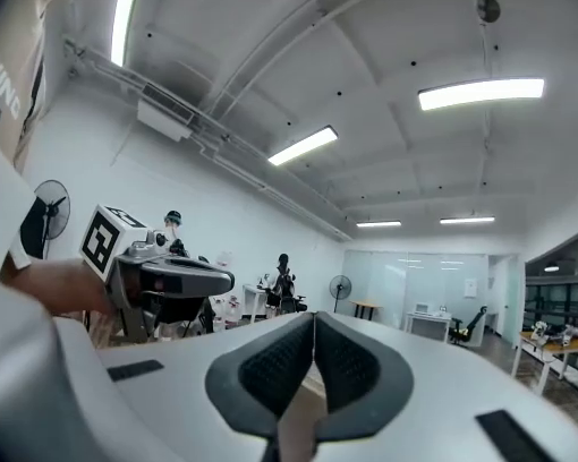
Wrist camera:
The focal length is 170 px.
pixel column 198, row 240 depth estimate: 312 centimeters
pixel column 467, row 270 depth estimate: 285 centimeters
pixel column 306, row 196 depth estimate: 461 centimeters
